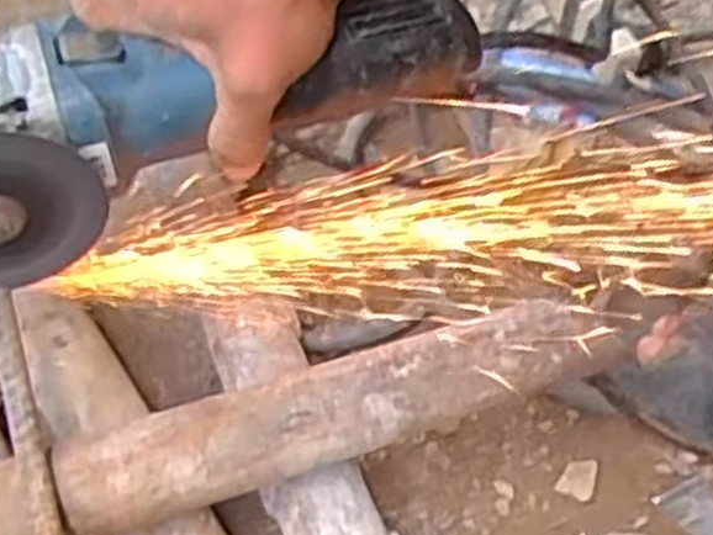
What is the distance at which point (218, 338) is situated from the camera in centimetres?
54.2

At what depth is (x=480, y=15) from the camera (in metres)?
0.857

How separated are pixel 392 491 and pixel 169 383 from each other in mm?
145

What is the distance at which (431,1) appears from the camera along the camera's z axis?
468 millimetres

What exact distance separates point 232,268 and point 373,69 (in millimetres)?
121

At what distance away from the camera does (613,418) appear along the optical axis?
0.585 meters

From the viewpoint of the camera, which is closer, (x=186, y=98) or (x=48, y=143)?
(x=48, y=143)

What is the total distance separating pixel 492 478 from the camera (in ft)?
1.803

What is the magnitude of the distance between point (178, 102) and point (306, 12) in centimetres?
7.4

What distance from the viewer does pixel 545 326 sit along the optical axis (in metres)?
0.495

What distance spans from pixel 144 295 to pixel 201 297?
0.029 m

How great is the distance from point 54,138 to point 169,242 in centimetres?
9.0

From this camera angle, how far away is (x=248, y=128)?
0.433 m

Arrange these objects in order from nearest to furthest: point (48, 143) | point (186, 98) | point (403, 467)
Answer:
point (48, 143), point (186, 98), point (403, 467)

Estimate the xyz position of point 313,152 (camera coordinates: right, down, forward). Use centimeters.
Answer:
(-2.6, -7.1, 61.1)

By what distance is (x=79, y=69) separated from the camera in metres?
0.422

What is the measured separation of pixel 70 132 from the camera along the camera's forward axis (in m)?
0.419

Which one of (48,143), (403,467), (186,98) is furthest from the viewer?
(403,467)

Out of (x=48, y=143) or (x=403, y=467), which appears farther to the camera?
(x=403, y=467)

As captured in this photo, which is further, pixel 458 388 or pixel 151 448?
pixel 458 388

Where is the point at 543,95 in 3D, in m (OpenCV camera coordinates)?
(0.143, -0.131, 0.761)

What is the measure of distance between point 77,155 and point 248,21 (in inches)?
3.57

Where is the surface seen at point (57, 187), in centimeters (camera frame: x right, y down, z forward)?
(-12.7, -3.4, 41.7)
